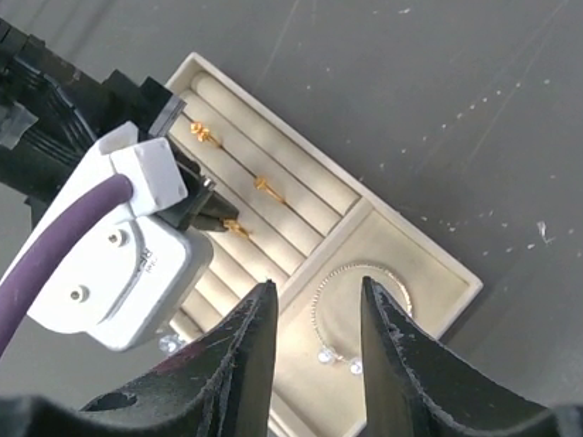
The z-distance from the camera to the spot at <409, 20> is 0.344 m.
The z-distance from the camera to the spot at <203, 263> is 0.175 m.
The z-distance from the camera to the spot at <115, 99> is 0.231 m.
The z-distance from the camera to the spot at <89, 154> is 0.165 m.
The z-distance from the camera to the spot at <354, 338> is 0.316 m.
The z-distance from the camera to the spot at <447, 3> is 0.337 m.
